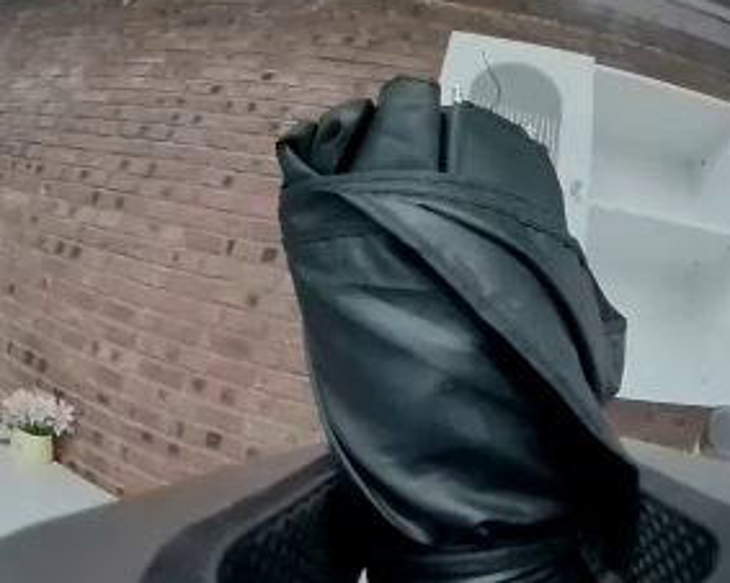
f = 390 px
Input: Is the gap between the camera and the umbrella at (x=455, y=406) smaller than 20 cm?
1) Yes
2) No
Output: 1) Yes
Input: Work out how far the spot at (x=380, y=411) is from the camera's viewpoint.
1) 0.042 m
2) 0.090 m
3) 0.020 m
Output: 2) 0.090 m
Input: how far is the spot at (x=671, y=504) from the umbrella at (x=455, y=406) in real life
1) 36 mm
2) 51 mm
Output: 2) 51 mm
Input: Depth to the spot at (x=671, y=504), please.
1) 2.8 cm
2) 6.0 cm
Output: 2) 6.0 cm
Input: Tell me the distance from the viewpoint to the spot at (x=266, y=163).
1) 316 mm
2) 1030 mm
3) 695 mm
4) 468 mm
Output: 2) 1030 mm
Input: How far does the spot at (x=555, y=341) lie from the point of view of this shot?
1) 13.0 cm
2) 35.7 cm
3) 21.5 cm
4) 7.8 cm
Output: 4) 7.8 cm
